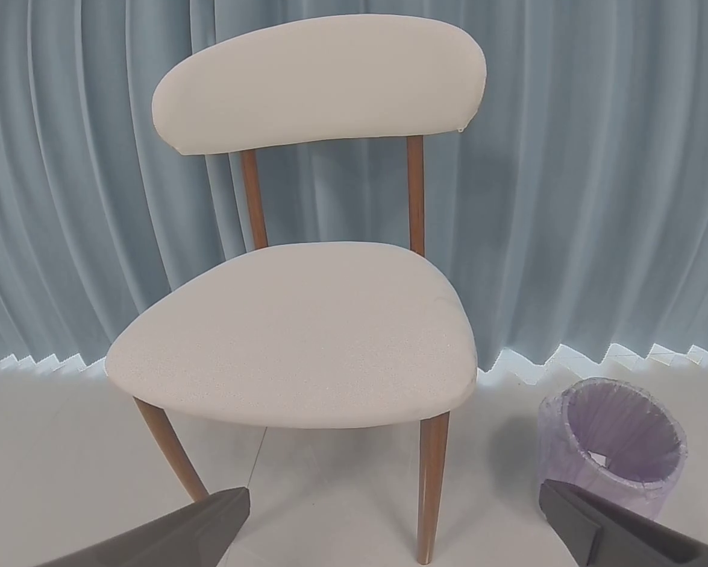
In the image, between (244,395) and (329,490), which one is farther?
(329,490)

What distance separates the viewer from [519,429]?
630 millimetres

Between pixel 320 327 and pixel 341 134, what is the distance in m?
0.301

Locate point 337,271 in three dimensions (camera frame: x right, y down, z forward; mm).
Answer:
(-23, -17, 429)

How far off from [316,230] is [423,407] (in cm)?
48.8

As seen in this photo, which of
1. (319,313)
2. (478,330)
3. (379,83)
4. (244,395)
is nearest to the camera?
(244,395)

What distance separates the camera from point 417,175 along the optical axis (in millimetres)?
519

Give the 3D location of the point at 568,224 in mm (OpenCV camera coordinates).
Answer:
(472, -148, 608)

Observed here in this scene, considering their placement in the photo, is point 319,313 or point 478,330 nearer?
point 319,313

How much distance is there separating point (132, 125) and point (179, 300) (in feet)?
1.776

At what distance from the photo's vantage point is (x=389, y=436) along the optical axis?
0.665m

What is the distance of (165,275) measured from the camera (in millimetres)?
786

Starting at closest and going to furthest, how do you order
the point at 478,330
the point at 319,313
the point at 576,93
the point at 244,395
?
the point at 244,395 < the point at 319,313 < the point at 576,93 < the point at 478,330

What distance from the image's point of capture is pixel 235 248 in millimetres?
684

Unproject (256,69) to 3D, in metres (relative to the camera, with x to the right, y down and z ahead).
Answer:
(-0.136, -0.294, 0.388)

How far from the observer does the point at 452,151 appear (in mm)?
634

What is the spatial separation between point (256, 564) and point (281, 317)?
491mm

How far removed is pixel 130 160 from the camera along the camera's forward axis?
0.654 m

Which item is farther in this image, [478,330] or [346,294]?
[478,330]

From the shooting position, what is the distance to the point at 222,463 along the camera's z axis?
623 millimetres

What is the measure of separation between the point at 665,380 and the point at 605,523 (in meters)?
1.168

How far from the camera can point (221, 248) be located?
2.420 feet

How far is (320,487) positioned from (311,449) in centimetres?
10.1
